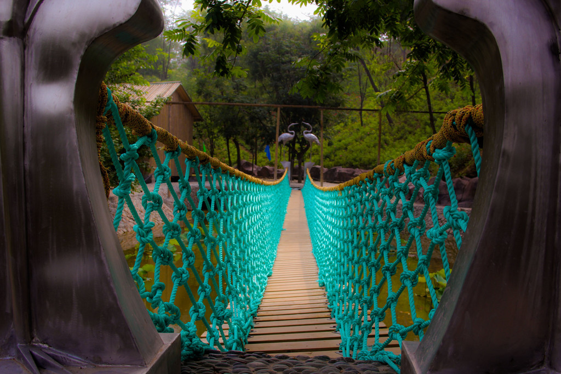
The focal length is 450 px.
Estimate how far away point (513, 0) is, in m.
1.25
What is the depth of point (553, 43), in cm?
123.9
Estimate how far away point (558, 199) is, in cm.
123.5
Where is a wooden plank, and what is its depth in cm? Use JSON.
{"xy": [293, 346], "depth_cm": 251.1}
